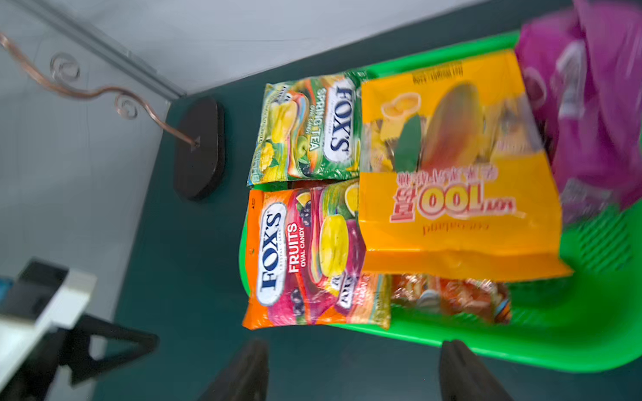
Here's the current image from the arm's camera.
Say the depth of the yellow bag at (457, 173).
0.20 m

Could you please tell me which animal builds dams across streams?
Beavers build dams across streams using branches and mud.

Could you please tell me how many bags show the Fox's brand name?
Two

Are the camera and the surface at (620, 46) less than 0.08 m apart? Answer yes or no.
no

Could you estimate how far the green bag at (311, 129) is from the camera?
0.31 m

Which of the purple bag at (588, 106) or the orange bag at (311, 258) is the shorter distance from the camera?
the purple bag

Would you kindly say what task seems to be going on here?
Handling snack bags in a tray

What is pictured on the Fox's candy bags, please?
Fruit

